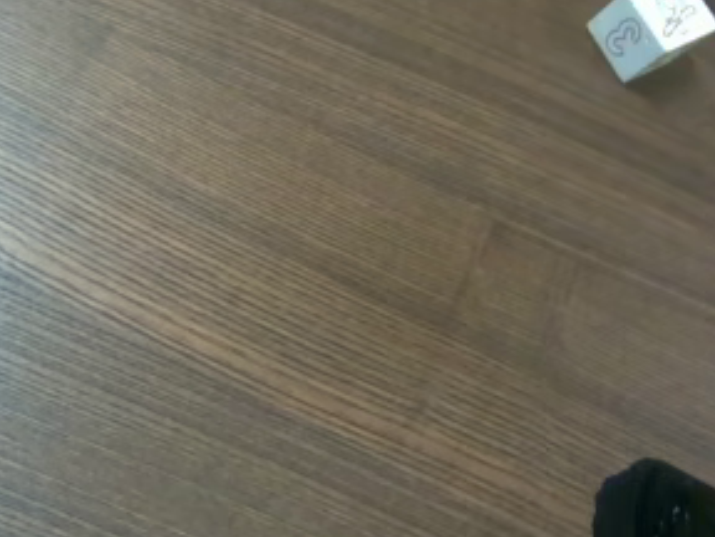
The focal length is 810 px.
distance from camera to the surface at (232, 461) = 27 cm
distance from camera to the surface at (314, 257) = 30 cm
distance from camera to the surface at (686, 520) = 9 cm
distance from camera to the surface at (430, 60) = 33 cm
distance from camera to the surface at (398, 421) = 29 cm
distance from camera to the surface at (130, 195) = 28 cm
